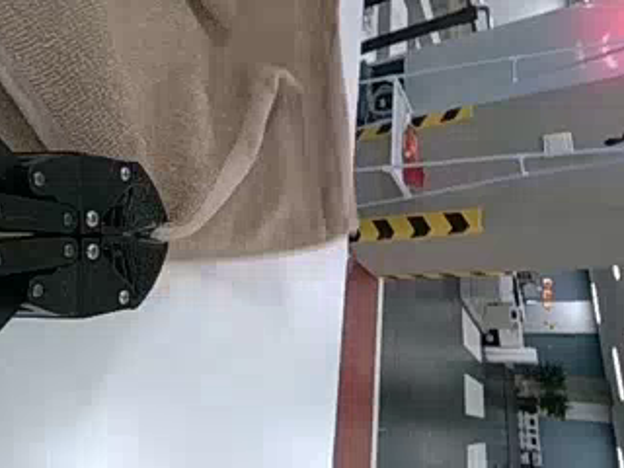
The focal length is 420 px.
between the surface at (178, 328) and the surface at (504, 190) which is further from camera
Answer:
the surface at (504, 190)
What depth would a depth sensor at the camera report for the surface at (472, 153)?
Answer:
7.1 feet
Give me the range from the camera to the surface at (560, 143).
Answer:
6.5 feet
The surface at (492, 233) is how far from the camera?
Answer:
6.9 feet
